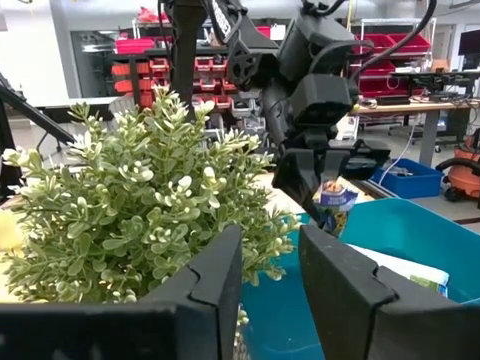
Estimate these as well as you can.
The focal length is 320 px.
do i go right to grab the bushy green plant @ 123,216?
No
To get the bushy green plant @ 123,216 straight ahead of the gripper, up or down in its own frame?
down
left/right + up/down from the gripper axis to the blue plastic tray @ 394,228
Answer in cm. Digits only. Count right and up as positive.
[+19.3, -15.2]
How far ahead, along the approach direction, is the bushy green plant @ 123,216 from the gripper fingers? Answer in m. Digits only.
0.056
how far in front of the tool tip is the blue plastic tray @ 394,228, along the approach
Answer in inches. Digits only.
11.0
